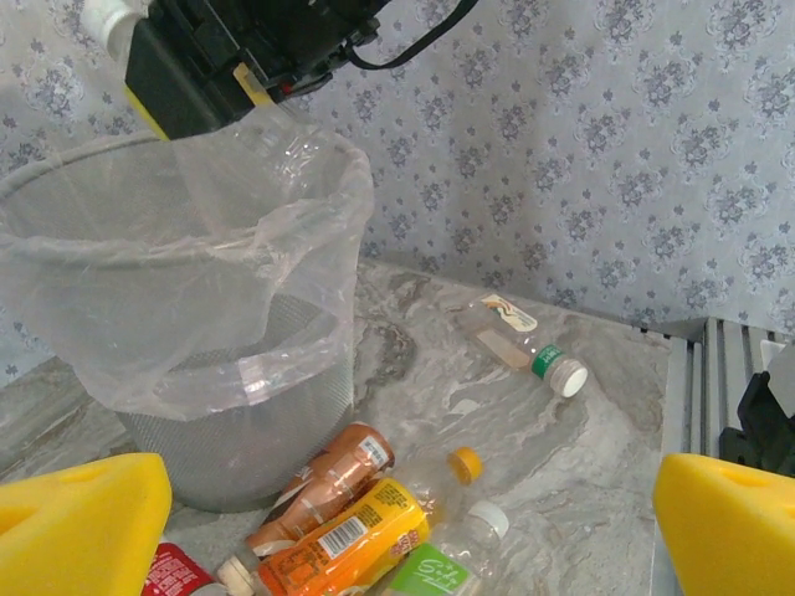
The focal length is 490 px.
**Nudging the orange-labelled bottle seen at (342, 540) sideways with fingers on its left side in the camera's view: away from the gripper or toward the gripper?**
Toward the gripper.

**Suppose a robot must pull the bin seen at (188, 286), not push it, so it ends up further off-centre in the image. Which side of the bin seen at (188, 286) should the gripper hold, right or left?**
Left.

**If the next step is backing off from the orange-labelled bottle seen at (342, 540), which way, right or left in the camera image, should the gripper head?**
Right.

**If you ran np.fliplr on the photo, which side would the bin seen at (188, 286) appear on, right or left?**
Right.

